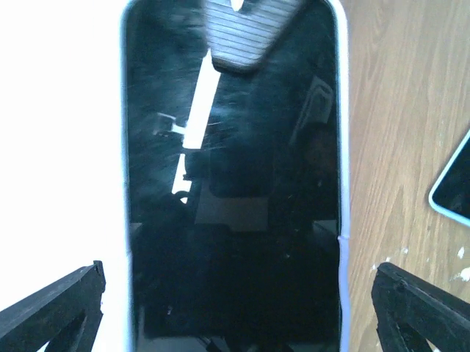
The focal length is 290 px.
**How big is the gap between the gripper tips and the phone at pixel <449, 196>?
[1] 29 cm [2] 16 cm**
1

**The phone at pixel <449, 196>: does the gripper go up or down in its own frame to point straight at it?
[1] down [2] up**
1

